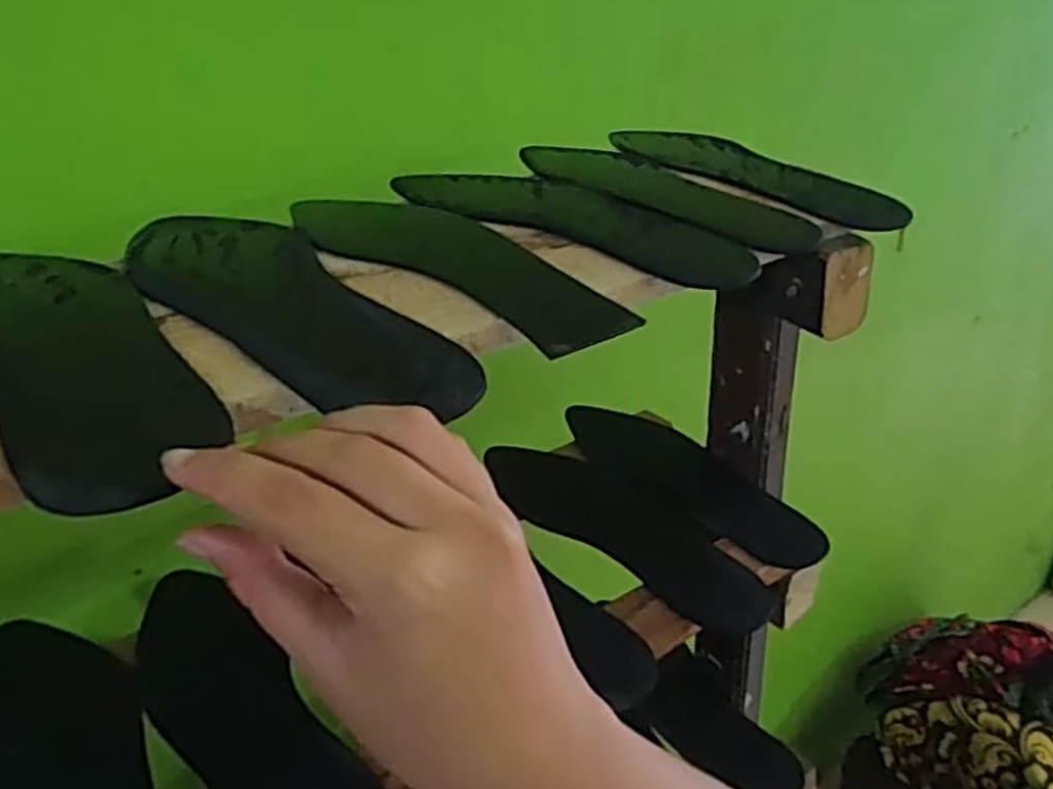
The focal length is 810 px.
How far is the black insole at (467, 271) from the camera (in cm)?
38.8
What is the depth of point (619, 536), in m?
0.558
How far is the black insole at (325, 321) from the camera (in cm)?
34.2
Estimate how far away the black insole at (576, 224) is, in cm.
43.3
